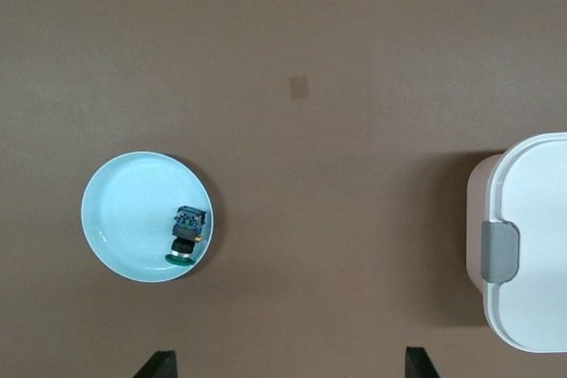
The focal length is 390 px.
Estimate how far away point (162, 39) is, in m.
0.52
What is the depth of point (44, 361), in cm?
59.2
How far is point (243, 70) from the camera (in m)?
0.52
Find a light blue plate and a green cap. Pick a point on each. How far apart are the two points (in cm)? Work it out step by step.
Light blue plate: at (126, 205), depth ≈ 55.1 cm
Green cap: at (187, 232), depth ≈ 52.3 cm
Difference across the image ≈ 10.5 cm
Depth difference = 55.1 - 52.3 = 2.8 cm
Distance = sqrt(difference across the image^2 + depth difference^2) = sqrt(10.5^2 + 2.8^2) = 10.9 cm
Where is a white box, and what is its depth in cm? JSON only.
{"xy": [564, 240], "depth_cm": 39.5}
